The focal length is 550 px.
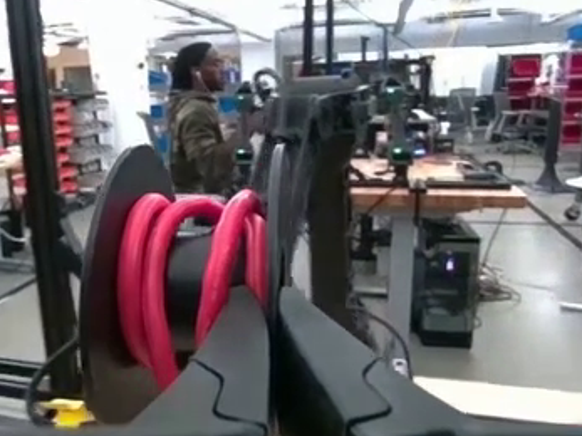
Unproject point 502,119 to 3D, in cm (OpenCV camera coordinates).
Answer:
(196.3, -92.7, 549.2)

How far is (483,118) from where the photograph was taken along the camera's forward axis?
549.6 centimetres

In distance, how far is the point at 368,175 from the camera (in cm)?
228.4

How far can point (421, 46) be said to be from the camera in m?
5.439

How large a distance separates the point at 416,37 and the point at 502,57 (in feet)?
2.613

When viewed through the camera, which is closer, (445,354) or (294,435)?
(294,435)

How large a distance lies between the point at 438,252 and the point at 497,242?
2.042 m

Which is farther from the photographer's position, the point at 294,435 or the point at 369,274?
the point at 369,274

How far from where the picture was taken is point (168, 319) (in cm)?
11.7

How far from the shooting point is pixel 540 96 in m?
5.522

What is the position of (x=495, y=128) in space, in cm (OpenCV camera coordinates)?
(190.5, -85.0, 549.9)

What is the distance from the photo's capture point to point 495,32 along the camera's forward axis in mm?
5439

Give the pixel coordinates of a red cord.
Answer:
[225,267]

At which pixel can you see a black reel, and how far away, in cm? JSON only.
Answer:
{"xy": [114, 264], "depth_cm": 11.6}

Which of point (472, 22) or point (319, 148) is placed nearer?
point (319, 148)

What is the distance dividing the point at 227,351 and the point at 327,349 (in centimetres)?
1.4

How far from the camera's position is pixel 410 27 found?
5.378 metres

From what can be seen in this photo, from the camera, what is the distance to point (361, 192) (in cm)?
213.9

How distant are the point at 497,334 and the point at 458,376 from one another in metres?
0.525
